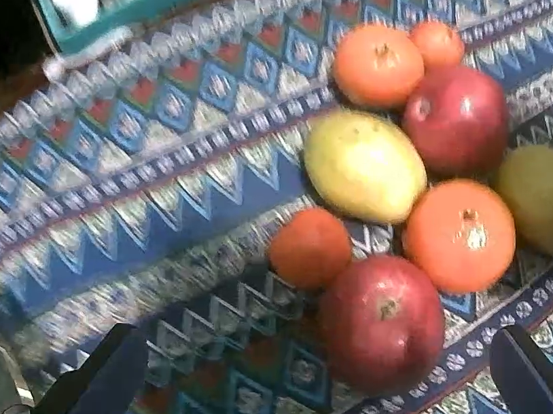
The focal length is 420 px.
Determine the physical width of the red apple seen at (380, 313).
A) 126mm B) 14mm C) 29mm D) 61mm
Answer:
D) 61mm
